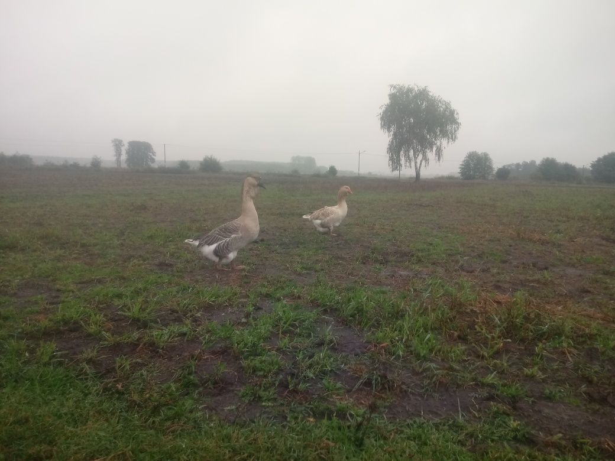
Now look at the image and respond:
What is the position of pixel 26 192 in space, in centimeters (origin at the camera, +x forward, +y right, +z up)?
(1752, -1349, 180)

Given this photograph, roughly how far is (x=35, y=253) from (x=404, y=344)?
23.6ft

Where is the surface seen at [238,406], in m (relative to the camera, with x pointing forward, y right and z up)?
(2.97, -0.56, -1.43)

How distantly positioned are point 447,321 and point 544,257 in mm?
4561

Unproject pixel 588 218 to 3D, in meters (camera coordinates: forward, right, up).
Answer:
(12.66, 9.75, 0.42)

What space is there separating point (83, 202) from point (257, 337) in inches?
578

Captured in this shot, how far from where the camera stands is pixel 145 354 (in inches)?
143

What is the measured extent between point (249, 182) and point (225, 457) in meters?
5.19

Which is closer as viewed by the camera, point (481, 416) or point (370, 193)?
point (481, 416)

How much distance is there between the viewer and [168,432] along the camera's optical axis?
268 cm

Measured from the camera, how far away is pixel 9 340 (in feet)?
12.2

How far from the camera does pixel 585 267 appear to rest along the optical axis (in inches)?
267

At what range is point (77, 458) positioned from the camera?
94.0 inches

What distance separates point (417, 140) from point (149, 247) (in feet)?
119

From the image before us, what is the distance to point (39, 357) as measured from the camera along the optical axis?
11.4 ft

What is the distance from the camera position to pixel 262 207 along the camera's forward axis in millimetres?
15539

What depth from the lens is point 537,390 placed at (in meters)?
3.19

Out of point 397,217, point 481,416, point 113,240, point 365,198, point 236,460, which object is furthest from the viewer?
point 365,198

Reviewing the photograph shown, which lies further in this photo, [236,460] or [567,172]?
[567,172]

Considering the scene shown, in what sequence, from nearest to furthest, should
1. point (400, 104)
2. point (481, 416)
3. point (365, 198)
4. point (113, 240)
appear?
point (481, 416), point (113, 240), point (365, 198), point (400, 104)

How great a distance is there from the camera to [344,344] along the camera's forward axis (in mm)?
3854

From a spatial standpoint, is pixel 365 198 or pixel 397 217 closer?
pixel 397 217

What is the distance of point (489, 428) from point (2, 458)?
336 centimetres
